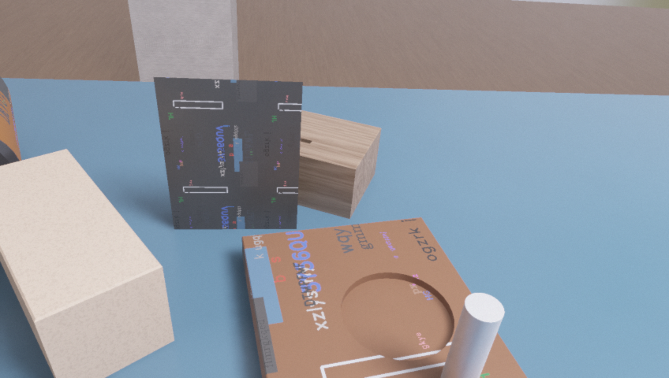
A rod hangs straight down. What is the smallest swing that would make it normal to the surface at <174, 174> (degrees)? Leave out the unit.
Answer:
90
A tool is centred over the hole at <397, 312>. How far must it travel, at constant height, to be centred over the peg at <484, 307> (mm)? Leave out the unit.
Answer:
42
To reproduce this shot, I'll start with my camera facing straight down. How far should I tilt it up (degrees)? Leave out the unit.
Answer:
56
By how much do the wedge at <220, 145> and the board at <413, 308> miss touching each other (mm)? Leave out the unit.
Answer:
21
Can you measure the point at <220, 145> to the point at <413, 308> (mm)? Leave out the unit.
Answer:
132
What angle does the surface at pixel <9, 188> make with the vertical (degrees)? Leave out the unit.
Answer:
90
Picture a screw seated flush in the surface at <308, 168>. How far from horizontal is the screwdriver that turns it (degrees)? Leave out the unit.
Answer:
0
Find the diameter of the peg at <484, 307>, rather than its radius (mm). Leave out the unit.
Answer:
14
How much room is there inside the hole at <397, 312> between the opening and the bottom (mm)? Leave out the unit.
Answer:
4
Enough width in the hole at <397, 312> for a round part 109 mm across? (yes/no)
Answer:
No
